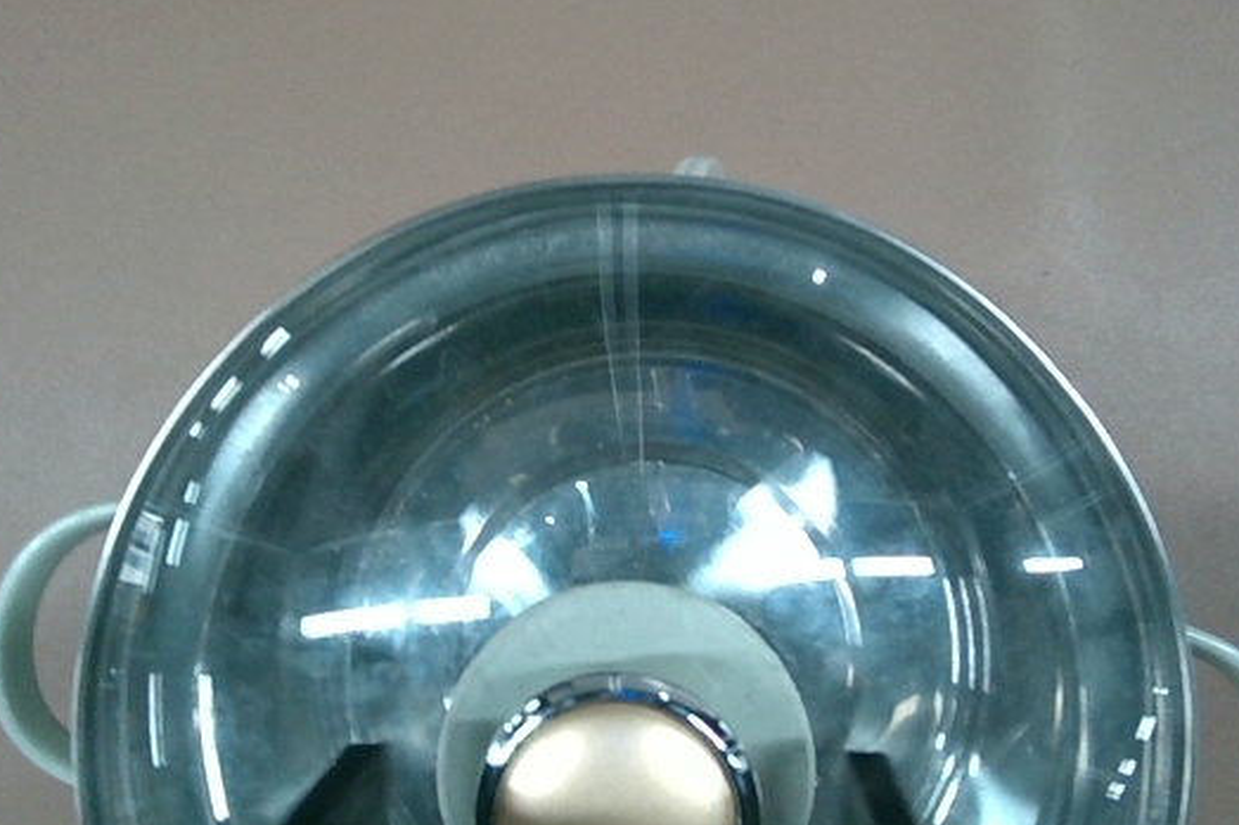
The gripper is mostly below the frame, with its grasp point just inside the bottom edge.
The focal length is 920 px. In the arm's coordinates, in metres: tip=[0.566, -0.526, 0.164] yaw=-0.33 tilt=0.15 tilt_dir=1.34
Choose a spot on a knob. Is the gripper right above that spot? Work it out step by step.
Knob: pixel (617, 809)
Going straight down, the gripper lands at: (615, 812)
Offset right in the image ≈ 0.002 m
Offset up in the image ≈ 0.008 m
Image right, in the arm's axes = (cos(yaw), sin(yaw)) = (cos(-0.33), sin(-0.33)) = (0.946, -0.324)
Image up, in the arm's axes = (-sin(yaw), cos(yaw)) = (0.324, 0.946)
Move = offset right × image right + offset up × image up = 0.002 × (0.946, -0.324) + 0.008 × (0.324, 0.946) = (0.004, 0.007) m
Target = tip + move = (0.566, -0.526) + (0.004, 0.007) = (0.570, -0.519) m
Distance to move = √(0.004² + 0.007²) = 0.008 m
Lined up (within 0.02 m)? 0.008 < 0.02, so yes
